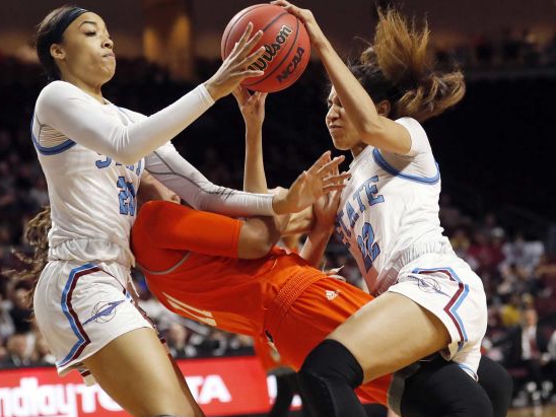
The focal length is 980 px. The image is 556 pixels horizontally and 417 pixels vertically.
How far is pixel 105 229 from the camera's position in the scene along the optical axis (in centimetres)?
335

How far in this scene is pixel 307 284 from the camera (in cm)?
341

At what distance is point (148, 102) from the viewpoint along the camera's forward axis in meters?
17.7

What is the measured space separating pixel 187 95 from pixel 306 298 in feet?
2.63

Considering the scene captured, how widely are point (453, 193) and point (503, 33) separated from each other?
5111mm

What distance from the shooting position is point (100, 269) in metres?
3.31

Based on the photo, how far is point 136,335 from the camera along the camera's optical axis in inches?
125

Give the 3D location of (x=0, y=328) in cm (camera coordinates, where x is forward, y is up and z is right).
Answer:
(959, -117, -271)

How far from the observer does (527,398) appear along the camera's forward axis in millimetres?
10450

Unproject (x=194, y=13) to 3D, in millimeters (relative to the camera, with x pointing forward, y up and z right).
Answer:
(20946, 4149, -1783)

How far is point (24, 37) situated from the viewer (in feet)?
65.4

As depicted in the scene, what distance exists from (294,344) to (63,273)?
822 mm

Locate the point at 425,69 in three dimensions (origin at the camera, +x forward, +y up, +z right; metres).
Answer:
(3.78, 0.53, 0.56)

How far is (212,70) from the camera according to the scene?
19.9 meters

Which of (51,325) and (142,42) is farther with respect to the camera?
(142,42)

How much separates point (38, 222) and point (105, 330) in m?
0.89

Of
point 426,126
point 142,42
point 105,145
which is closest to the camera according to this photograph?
point 105,145

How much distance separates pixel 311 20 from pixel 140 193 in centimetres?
91

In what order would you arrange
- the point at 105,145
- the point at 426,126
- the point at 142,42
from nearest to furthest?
the point at 105,145 → the point at 426,126 → the point at 142,42

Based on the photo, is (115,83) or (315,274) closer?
(315,274)

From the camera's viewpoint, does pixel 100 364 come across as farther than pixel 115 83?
No

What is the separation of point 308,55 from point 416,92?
1.55 feet

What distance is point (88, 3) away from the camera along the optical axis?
1988cm
